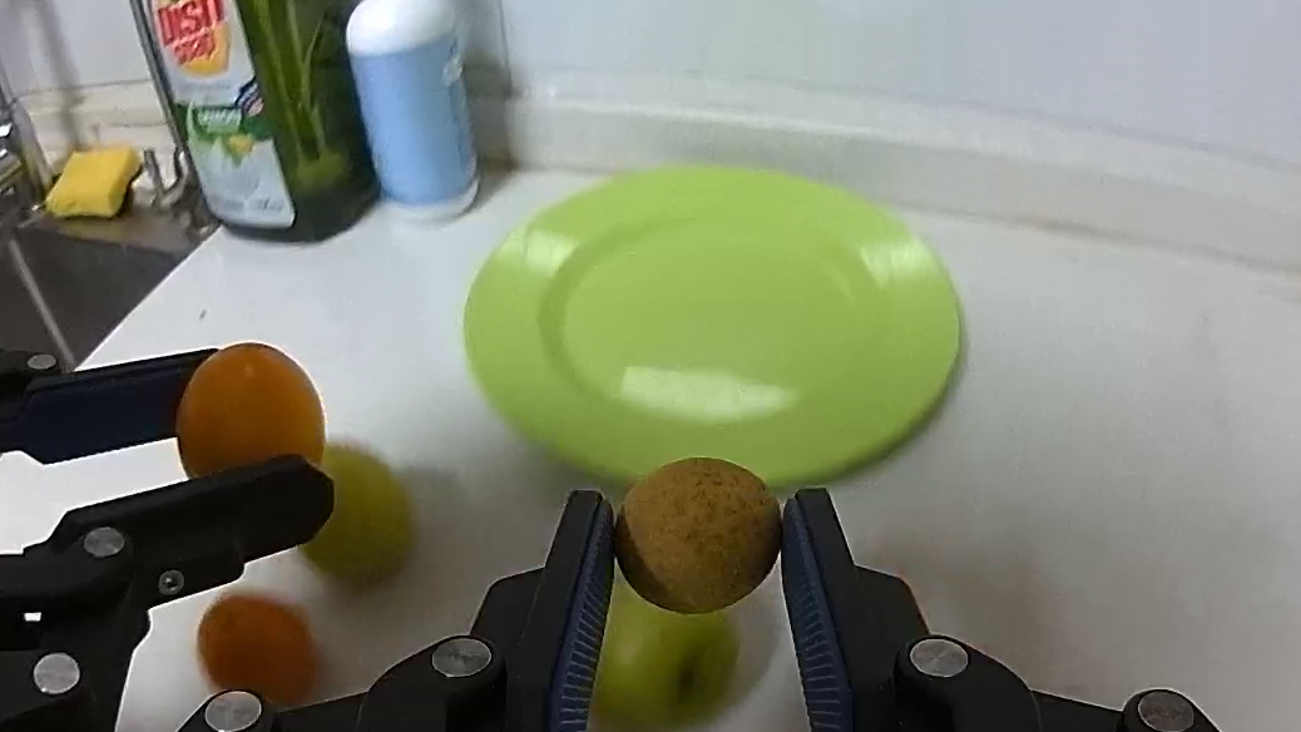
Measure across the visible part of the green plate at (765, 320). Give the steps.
Physical span ≈ 21.7 cm
Opposite edges: (466, 312), (959, 339)
Span in the image = √((959 − 466)² + (339 − 312)²) = 494 px
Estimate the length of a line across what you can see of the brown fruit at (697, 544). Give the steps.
Physical span ≈ 2.5 cm
Opposite edges: (697, 459), (697, 613)
Span in the image = 613 − 459 = 154 px
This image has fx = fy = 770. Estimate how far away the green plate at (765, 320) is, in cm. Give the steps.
Distance = focal length × physical span / span in the image = 770 × 21.7 / 494 = 33.8 cm
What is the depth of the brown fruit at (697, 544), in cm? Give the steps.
Distance = focal length × physical span / span in the image = 770 × 2.5 / 154 = 12.5 cm
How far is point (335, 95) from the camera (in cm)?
38.9
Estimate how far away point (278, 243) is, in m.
0.42
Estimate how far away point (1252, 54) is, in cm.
33.3
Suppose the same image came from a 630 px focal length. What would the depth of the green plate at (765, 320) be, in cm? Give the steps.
Distance = focal length × physical span / span in the image = 630 × 21.7 / 494 = 27.7 cm
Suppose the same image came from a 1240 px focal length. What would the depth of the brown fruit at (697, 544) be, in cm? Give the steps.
Distance = focal length × physical span / span in the image = 1240 × 2.5 / 154 = 20.1 cm
